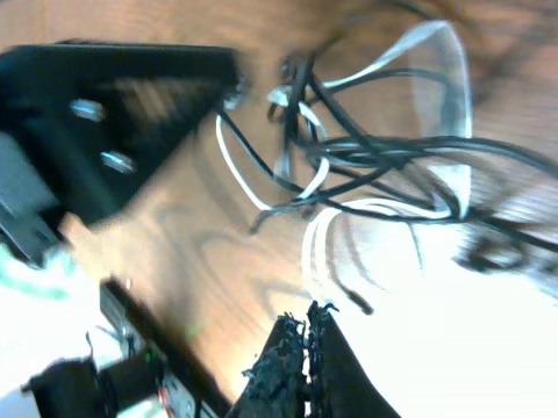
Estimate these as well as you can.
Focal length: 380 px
Question: what depth is the surface at 86,268 at
Report lengths in cm. Round it.
Answer: 74 cm.

Question: Quick one: depth of the surface at 30,334? Report lengths in cm. Round it.
Answer: 98 cm.

Question: Determine whether the surface at 154,377 is positioned at a distance of less than 60 cm from the camera.
Answer: Yep.

Question: What's the depth to the surface at 291,347? Report lengths in cm. Round it.
Answer: 7 cm.

Question: how far away is the surface at 312,258 from the camera in this shot
Report lengths in cm. Round it.
Answer: 32 cm.

Question: How far from the camera would you say the surface at 279,45 is? Report lengths in cm. Round it.
Answer: 31 cm.

